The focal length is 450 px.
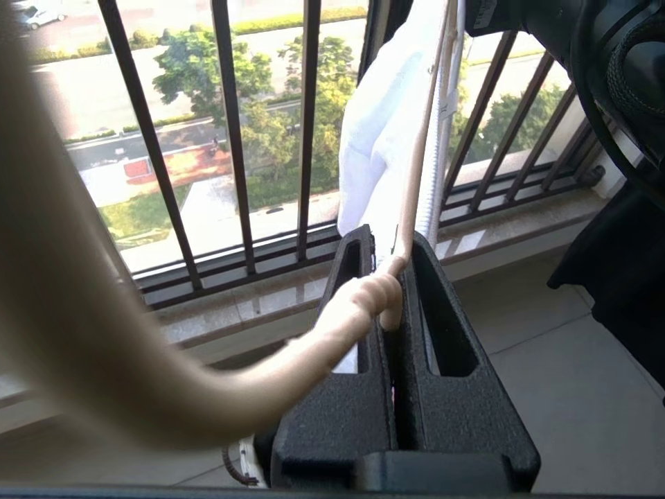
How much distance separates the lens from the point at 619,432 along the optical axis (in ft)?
3.759

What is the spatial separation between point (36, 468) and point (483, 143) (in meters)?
1.159

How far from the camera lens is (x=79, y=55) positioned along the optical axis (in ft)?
1.630

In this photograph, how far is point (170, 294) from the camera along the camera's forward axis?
85.2cm

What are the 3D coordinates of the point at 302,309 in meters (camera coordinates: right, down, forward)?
(-0.059, 0.126, 0.954)

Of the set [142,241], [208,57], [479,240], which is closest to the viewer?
[208,57]

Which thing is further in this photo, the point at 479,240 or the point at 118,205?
the point at 479,240

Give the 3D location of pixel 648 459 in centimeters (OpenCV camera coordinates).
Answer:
(81.2, 53.8, 112.6)

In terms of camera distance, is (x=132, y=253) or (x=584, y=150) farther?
(x=584, y=150)

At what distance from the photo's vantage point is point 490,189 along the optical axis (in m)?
1.117

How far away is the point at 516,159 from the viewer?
110.5 centimetres

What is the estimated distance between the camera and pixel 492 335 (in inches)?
47.84

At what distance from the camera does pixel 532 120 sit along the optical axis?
3.236 feet

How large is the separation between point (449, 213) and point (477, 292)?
12.85 inches

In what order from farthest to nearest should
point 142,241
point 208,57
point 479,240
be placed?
point 479,240 > point 142,241 > point 208,57

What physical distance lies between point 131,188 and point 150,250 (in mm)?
160

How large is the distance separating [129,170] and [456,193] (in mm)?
730

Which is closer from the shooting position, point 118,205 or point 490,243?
point 118,205

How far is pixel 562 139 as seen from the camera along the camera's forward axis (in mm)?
1101

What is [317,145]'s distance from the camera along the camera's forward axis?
2.615ft

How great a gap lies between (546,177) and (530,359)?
18.97 inches

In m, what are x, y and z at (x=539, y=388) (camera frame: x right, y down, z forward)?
(0.547, 0.364, 1.163)

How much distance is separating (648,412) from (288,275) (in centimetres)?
104.2
